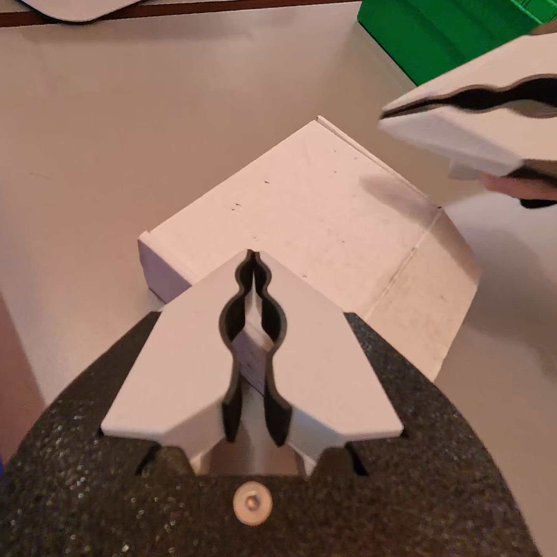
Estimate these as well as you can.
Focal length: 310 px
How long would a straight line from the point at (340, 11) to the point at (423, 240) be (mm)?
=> 421
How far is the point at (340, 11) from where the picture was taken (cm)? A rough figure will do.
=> 44
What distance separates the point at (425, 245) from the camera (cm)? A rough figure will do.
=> 19
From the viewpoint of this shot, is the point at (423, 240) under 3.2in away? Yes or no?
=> No.
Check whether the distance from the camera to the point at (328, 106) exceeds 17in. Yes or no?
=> No.
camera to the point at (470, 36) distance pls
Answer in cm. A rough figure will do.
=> 34
